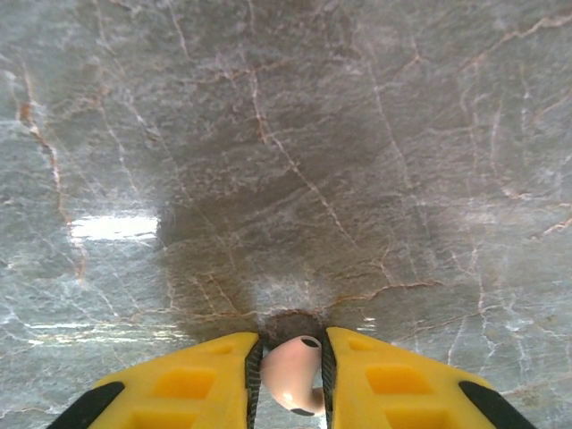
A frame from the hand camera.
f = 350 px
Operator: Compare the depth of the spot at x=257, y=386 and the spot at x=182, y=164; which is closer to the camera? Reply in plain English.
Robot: That's the spot at x=182, y=164.
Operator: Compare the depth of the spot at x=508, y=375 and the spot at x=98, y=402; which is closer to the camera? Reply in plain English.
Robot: That's the spot at x=98, y=402.
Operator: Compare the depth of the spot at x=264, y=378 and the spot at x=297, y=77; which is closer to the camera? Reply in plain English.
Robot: That's the spot at x=297, y=77.
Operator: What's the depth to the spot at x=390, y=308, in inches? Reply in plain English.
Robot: Around 3.4 inches.
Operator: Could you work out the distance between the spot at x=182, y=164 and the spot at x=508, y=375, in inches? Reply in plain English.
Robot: ~4.4 inches
